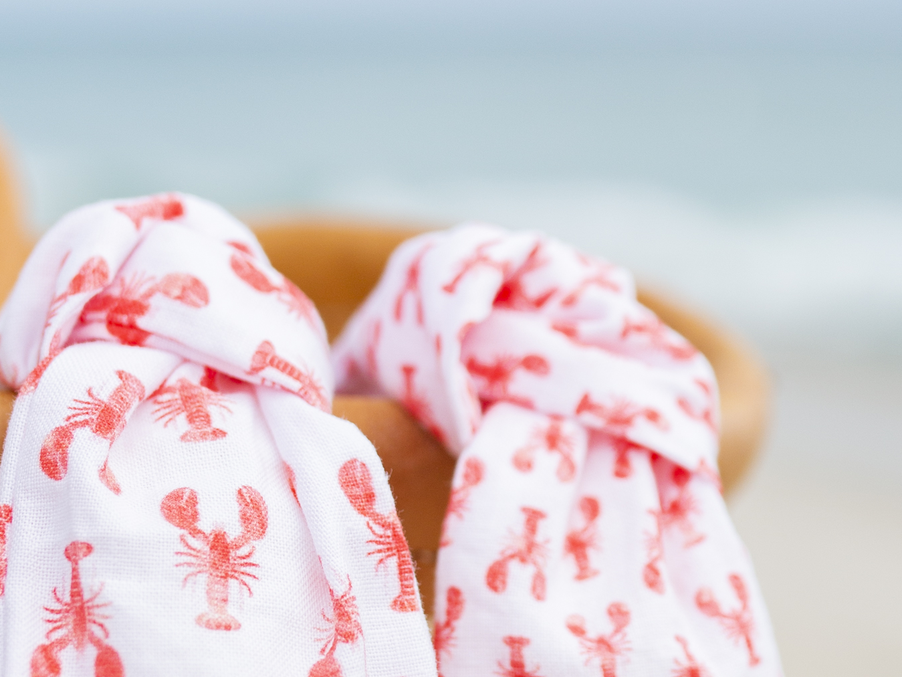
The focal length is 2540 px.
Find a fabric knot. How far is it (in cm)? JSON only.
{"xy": [525, 342], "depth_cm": 55.9}
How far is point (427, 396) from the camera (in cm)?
55.0
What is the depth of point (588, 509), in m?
0.55
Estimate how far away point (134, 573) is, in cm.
47.1
